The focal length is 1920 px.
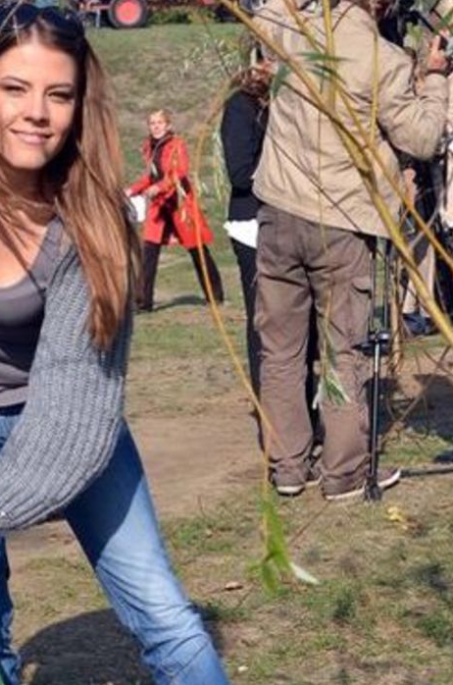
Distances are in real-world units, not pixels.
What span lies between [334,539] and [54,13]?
3.66 m

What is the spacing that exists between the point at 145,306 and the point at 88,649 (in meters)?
9.61

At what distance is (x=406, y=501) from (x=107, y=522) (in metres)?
3.81

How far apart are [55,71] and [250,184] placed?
461cm

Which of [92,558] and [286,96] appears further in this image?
[286,96]

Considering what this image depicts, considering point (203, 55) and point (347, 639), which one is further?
point (347, 639)

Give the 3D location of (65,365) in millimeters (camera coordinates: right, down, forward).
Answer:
(-307, 44, 3649)

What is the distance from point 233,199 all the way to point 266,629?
3.02 meters

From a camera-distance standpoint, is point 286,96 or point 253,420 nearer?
point 286,96

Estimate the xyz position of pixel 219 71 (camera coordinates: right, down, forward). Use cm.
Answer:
(-1, -51, 368)

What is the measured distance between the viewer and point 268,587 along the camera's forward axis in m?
2.97

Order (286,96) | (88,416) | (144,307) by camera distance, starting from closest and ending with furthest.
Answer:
(88,416) → (286,96) → (144,307)

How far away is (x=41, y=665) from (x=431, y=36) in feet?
10.8

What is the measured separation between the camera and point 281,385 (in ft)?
25.2

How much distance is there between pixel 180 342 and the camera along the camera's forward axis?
1304 cm

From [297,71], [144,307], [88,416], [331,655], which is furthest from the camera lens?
[144,307]

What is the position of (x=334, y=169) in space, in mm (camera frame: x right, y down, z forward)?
(397, -633, 7142)

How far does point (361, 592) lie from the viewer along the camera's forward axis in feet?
20.5

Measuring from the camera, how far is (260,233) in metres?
7.44

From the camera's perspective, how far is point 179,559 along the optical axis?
6.79 meters

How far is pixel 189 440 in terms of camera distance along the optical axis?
9.23 metres

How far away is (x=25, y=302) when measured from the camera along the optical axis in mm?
3709

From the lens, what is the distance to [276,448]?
773cm
